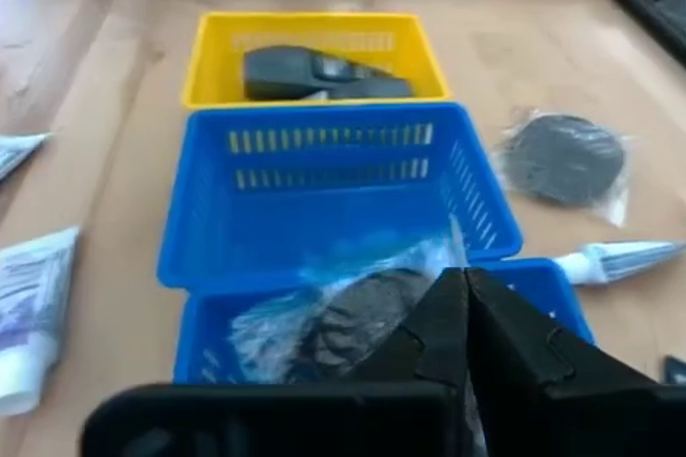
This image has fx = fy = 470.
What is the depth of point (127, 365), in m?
0.210
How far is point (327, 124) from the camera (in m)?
0.268
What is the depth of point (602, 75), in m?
0.434
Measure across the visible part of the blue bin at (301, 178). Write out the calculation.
True size: about 15.1 cm
Edge pixels: (172, 202), (501, 191)
Size in pixels = sqrt((501 - 172)^2 + (202 - 191)^2) = 329 px
